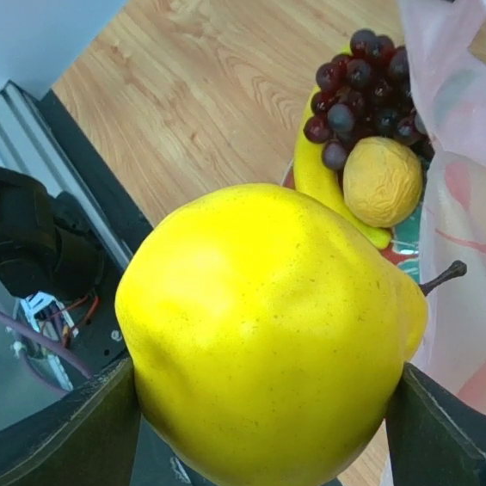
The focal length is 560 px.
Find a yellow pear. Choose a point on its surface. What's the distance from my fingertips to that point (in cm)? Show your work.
Where the fingertips would meet: at (257, 371), depth ≈ 14.9 cm
Yellow pear: at (266, 335), depth ≈ 10.2 cm
Forward = object depth - fingertip depth = 10.2 - 14.9 = -4.7 cm
Right of the fingertips ≈ 0.2 cm
Down from the fingertips ≈ -1.2 cm
Straight-line distance = sqrt(forward^2 + right^2 + down^2) = sqrt((-4.7)^2 + 0.2^2 + (-1.2)^2) = 4.9 cm
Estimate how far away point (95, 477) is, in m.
0.107
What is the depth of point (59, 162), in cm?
61.8
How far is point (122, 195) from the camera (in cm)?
58.3
